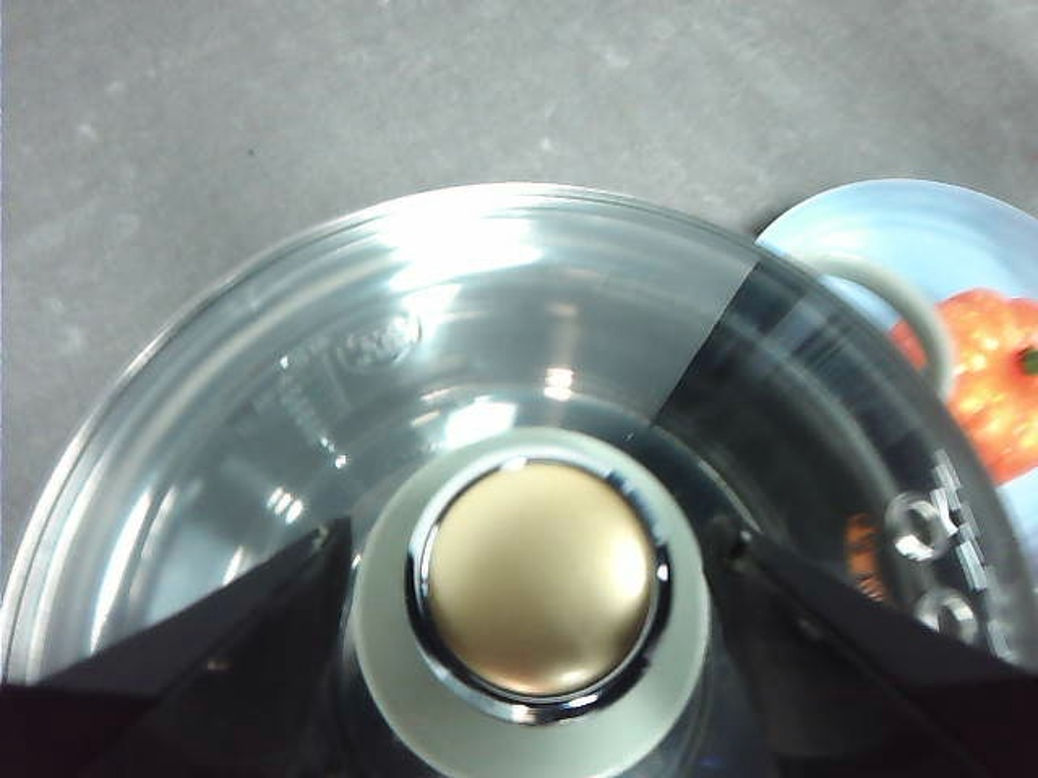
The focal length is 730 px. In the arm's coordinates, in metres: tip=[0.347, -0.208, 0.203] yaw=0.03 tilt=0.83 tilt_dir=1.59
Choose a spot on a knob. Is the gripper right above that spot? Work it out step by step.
Knob: at (536, 585)
Where the gripper would land: (531, 538)
Gap right in the picture ≈ 0.001 m
Gap up in the picture ≈ -0.009 m
Picture right, in the arm's axes = (cos(yaw), sin(yaw)) = (cos(0.03), sin(0.03)) = (1.000, 0.030)
Picture up, in the arm's axes = (-sin(yaw), cos(yaw)) = (-0.030, 1.000)
Move = gap right × picture right + gap up × picture up = 0.001 × (1.000, 0.030) + (-0.009) × (-0.030, 1.000) = (0.001, -0.009) m
New position = tip + move = (0.347, -0.208) + (0.001, -0.009) = (0.348, -0.217) m
Distance to move = √(0.001² + (-0.009)²) = 0.009 m
Lined up (within 0.02 m)? 0.009 < 0.02, so yes
